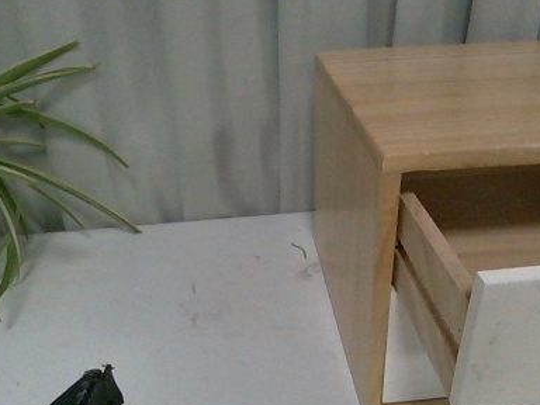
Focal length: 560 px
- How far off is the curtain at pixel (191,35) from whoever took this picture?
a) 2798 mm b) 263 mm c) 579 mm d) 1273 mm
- c) 579 mm
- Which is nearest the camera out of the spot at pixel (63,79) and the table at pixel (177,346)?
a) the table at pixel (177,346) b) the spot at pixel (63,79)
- a) the table at pixel (177,346)
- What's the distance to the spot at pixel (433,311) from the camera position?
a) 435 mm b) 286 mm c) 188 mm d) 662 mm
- b) 286 mm
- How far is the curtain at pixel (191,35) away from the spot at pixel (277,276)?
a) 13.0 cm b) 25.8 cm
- b) 25.8 cm
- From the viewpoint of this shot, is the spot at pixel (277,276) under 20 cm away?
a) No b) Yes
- a) No
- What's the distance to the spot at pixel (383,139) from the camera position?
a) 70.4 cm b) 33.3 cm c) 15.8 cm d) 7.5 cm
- b) 33.3 cm
